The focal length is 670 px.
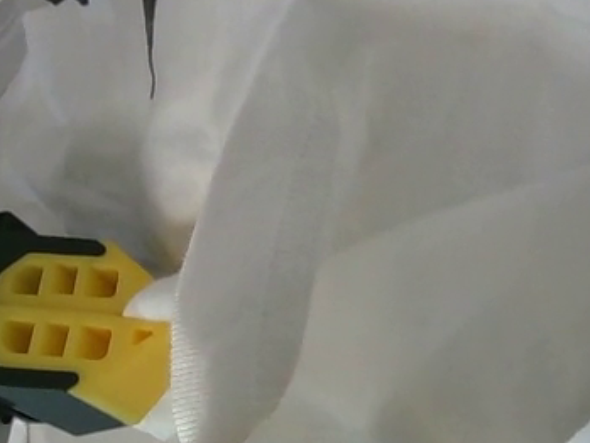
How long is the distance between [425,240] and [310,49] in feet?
0.165

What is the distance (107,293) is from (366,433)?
85 mm

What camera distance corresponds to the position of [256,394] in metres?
0.132

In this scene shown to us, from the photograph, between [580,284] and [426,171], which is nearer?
[580,284]

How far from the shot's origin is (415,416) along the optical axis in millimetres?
153

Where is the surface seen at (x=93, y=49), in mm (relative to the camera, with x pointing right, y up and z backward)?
(-75, 64, -244)

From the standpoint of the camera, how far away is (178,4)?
0.202m

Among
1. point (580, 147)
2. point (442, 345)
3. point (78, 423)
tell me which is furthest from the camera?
point (78, 423)

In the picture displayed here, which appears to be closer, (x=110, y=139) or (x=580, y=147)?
(x=580, y=147)

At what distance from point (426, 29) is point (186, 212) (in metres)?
0.099

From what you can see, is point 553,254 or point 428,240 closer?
point 553,254

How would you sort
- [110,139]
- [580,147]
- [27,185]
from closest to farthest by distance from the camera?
1. [580,147]
2. [110,139]
3. [27,185]

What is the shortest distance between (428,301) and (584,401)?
1.40 inches

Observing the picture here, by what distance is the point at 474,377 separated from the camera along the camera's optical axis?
14.2 centimetres

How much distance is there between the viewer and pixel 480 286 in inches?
5.53

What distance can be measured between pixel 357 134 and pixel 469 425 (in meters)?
0.067

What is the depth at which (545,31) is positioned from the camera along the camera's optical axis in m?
0.127

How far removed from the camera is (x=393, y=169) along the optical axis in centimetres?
15.3

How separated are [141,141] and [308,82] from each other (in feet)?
0.306

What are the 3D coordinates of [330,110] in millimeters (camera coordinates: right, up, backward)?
(8, 25, -155)

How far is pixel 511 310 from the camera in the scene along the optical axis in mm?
136

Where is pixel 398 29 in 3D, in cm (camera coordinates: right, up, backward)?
(2.1, 4.0, -14.7)

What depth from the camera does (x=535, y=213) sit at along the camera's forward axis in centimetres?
13.1
